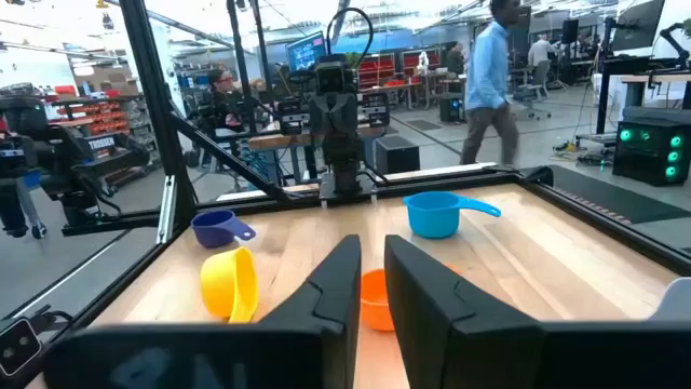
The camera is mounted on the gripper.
range to the light blue cup @ (437, 212) from gripper tips ... 44.8 cm
the yellow cup @ (230, 283) from gripper fingertips ... 32.6 cm
